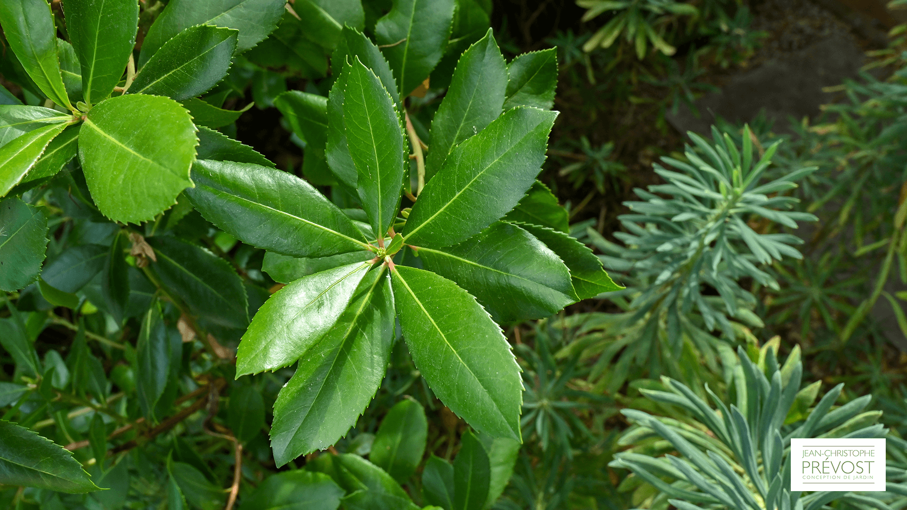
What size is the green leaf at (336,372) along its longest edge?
8.5 cm
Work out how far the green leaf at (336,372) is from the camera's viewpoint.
25.0 cm
